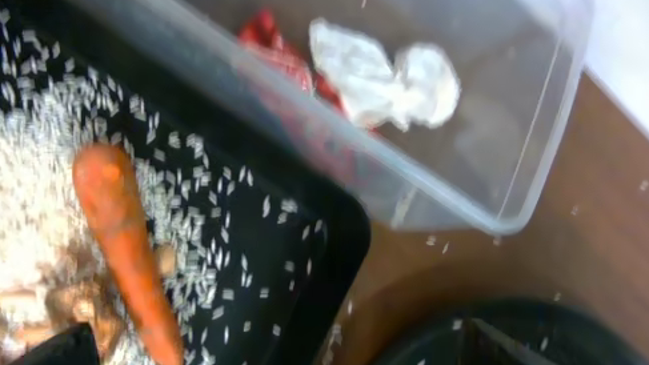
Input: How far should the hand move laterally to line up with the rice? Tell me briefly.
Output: To line the gripper up with the rice, it needs to move 14.7 centimeters left.
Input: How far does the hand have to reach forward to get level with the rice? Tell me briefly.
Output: For the fingertips to be even with the rice, the arm must advance 12.9 centimeters.
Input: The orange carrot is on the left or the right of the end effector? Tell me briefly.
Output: The side of the gripper that the orange carrot is on is the left.
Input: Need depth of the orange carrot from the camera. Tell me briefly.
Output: The camera is separated from the orange carrot by 22.2 centimeters.
